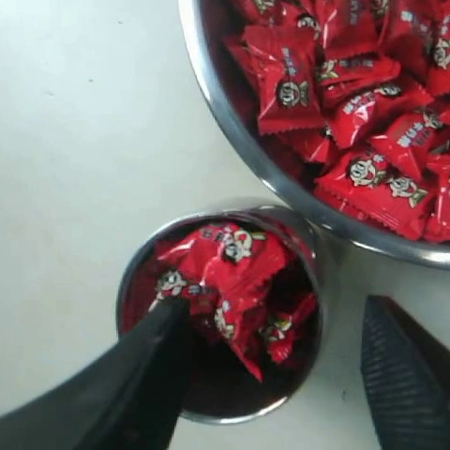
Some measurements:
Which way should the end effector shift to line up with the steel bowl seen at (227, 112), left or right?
Left.

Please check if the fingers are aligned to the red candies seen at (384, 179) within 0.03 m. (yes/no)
No.

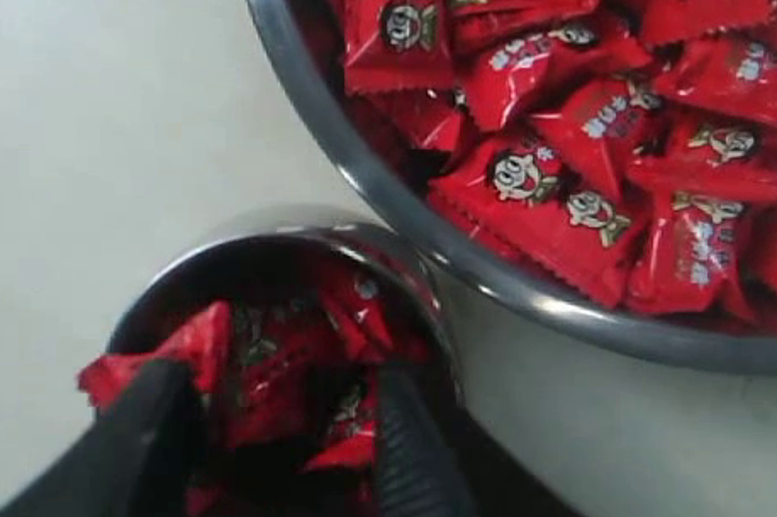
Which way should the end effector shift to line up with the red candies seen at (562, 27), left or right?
Right.

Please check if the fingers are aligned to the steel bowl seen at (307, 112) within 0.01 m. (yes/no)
No.

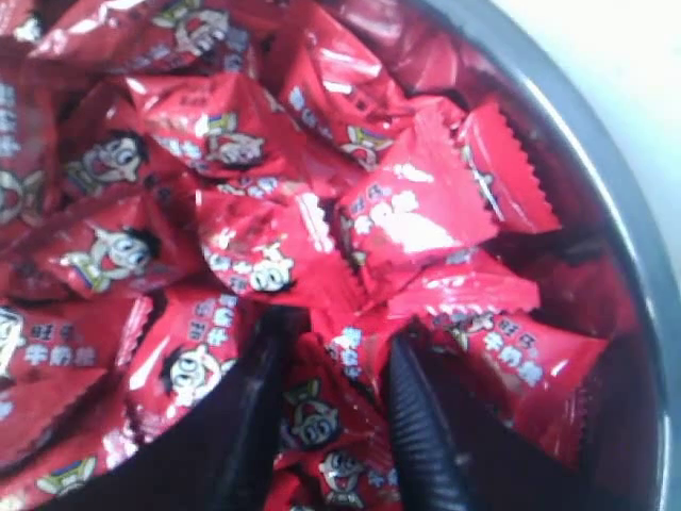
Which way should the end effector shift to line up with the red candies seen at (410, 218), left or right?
Right.

